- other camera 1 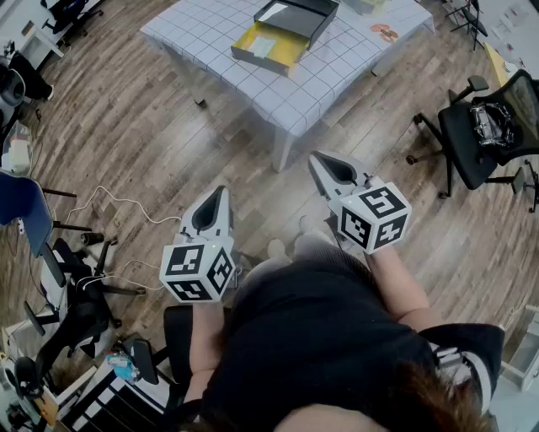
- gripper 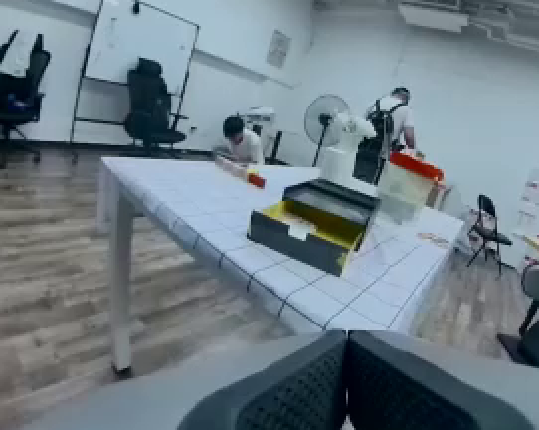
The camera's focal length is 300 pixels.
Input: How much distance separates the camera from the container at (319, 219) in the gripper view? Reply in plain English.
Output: Roughly 0.67 metres.
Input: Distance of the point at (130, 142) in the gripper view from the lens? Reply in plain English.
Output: 3.59 metres.
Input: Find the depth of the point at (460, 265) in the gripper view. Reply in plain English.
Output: About 2.82 metres.
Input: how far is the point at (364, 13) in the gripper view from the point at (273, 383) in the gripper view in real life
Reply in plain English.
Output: Best guess: 5.65 metres.
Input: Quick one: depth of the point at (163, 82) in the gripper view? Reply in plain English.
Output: It's about 3.20 metres away.
